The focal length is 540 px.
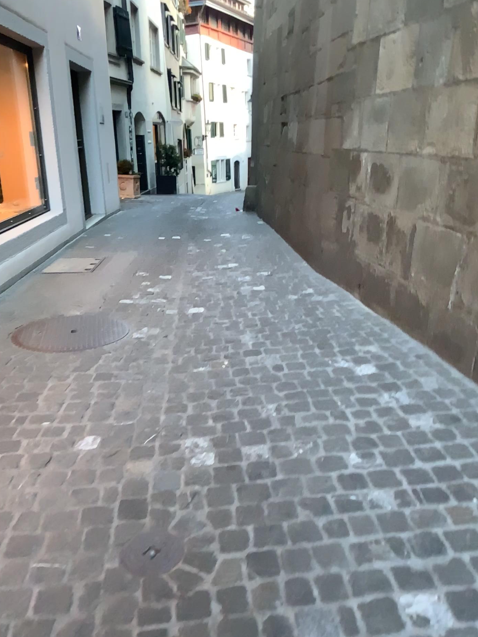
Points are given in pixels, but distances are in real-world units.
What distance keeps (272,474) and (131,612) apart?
704mm

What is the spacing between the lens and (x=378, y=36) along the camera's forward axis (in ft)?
11.2

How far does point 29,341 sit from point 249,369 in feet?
4.66

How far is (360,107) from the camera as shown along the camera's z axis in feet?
12.3

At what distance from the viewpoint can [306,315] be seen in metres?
3.64

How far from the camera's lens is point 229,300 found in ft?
13.3

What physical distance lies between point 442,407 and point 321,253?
99.7 inches

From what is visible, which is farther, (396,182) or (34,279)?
(34,279)

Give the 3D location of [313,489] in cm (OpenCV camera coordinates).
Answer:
(26, 59, 188)

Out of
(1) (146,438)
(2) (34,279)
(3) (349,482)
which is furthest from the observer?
(2) (34,279)

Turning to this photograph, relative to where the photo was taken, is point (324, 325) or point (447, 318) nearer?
point (447, 318)

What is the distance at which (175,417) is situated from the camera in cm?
242

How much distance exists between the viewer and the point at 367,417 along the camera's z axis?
2322 mm

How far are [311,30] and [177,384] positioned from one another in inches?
149

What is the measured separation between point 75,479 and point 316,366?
136 cm

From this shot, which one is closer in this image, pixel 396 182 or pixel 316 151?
pixel 396 182

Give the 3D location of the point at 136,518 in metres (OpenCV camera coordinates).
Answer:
(-0.33, 0.65, 1.79)

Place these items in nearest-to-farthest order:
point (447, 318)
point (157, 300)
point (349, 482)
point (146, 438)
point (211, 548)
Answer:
1. point (211, 548)
2. point (349, 482)
3. point (146, 438)
4. point (447, 318)
5. point (157, 300)

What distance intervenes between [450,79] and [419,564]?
2.25 metres

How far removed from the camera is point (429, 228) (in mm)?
2931

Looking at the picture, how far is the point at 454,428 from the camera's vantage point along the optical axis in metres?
2.19

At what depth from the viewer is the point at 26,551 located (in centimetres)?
167

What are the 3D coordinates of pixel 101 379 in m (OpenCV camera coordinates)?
(-0.71, 0.32, 2.82)
